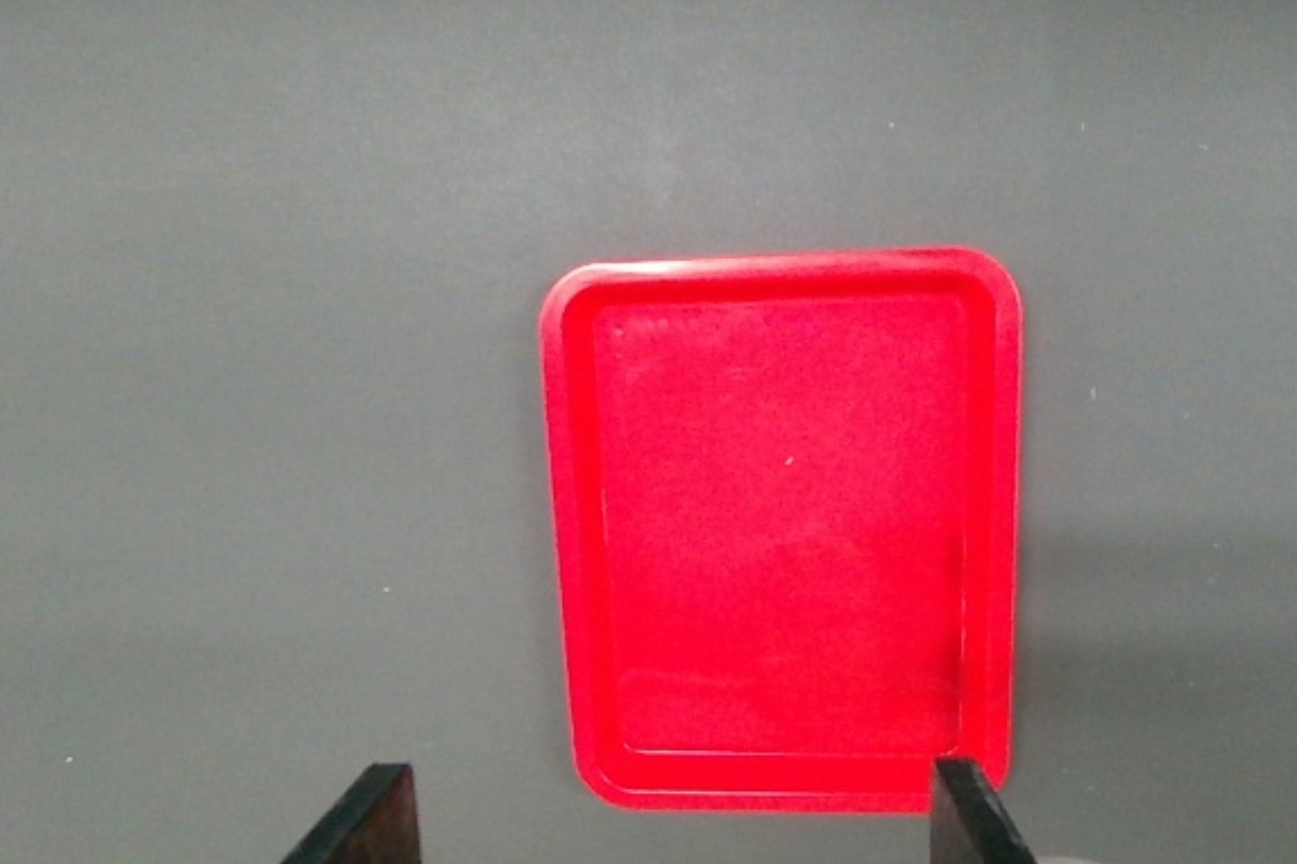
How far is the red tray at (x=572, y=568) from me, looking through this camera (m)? 0.527 metres.
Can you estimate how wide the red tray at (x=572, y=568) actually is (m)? 0.269 metres.
